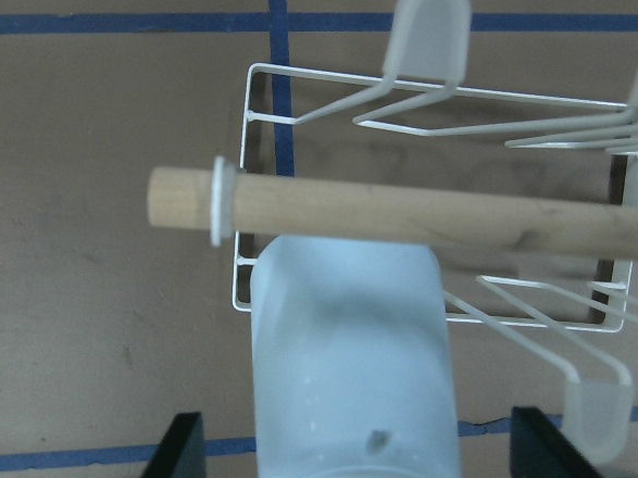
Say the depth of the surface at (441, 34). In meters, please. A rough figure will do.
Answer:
0.13 meters
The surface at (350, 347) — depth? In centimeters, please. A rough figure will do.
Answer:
15 centimeters
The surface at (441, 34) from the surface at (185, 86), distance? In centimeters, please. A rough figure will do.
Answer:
18 centimeters
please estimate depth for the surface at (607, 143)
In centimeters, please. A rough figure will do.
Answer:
30 centimeters
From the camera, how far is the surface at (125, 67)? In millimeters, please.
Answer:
268 millimeters
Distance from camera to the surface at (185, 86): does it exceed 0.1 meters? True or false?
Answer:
True
